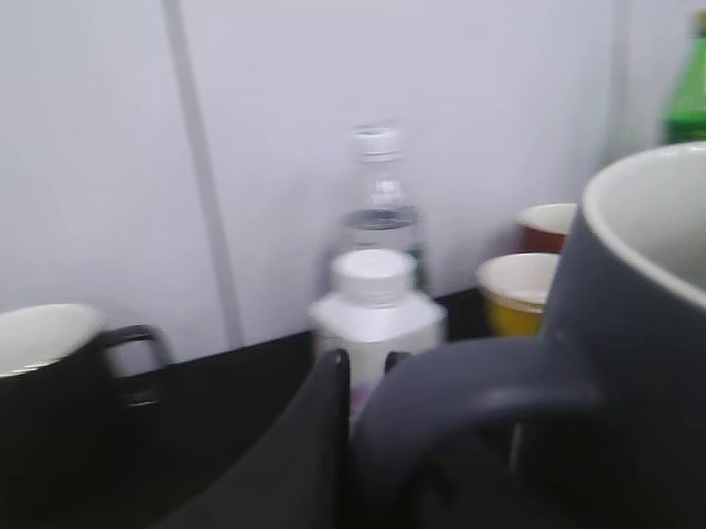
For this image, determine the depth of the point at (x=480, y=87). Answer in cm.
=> About 46.8 cm
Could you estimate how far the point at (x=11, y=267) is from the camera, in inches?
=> About 14.1 in
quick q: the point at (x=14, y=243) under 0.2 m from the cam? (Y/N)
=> N
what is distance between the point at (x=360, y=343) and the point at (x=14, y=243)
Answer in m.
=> About 0.247 m
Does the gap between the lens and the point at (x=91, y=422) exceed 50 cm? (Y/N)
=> N
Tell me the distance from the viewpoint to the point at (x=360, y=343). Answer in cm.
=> About 26.3 cm
